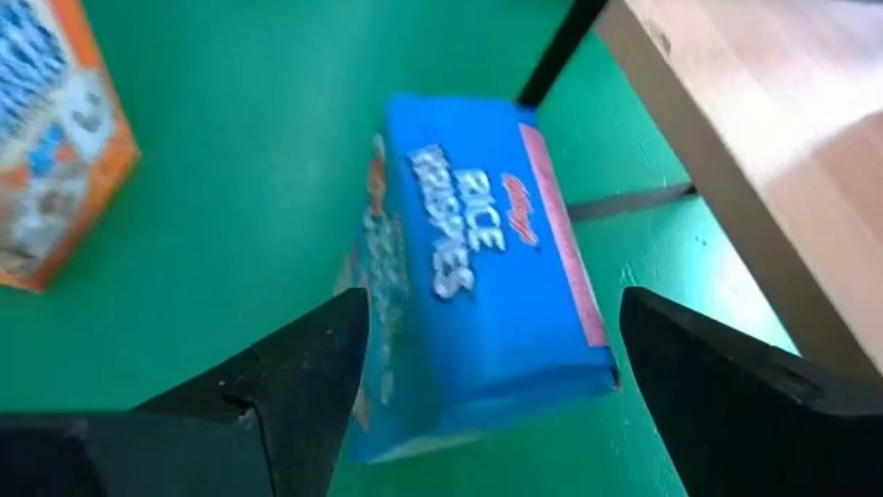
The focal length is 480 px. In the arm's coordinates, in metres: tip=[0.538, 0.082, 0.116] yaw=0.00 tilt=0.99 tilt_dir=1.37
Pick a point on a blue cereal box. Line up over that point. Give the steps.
Blue cereal box: at (488, 350)
Going straight down, the gripper lands at: (508, 313)
Error right in the picture: about -0.012 m
Error up in the picture: about -0.017 m
Picture right, in the arm's axes = (cos(yaw), sin(yaw)) = (cos(0.00), sin(0.00)) = (1.000, 0.000)
Picture up, in the arm's axes = (-sin(yaw), cos(yaw)) = (0.000, 1.000)
Move = error right * picture right + error up * picture up = -0.012 * (1.000, 0.000) + (-0.017) * (0.000, 1.000) = (-0.012, -0.017) m
Goal = tip + move = (0.538, 0.082) + (-0.012, -0.017) = (0.526, 0.065) m
Distance to move = sqrt((-0.012)^2 + (-0.017)^2) = 0.021 m
Lined up before the move (within 0.02 m)? 0.021 >= 0.02, so no
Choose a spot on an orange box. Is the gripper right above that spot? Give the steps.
Orange box: at (68, 153)
Going straight down, the gripper lands at: (508, 313)
Error right in the picture: about -0.136 m
Error up in the picture: about 0.068 m
Picture right, in the arm's axes = (cos(yaw), sin(yaw)) = (cos(0.00), sin(0.00)) = (1.000, 0.000)
Picture up, in the arm's axes = (-sin(yaw), cos(yaw)) = (0.000, 1.000)
Move = error right * picture right + error up * picture up = -0.136 * (1.000, 0.000) + 0.068 * (0.000, 1.000) = (-0.136, 0.068) m
Goal = tip + move = (0.538, 0.082) + (-0.136, 0.068) = (0.402, 0.150) m
Distance to move = sqrt((-0.136)^2 + 0.068^2) = 0.152 m
Lined up (within 0.02 m)? 0.152 >= 0.02, so no
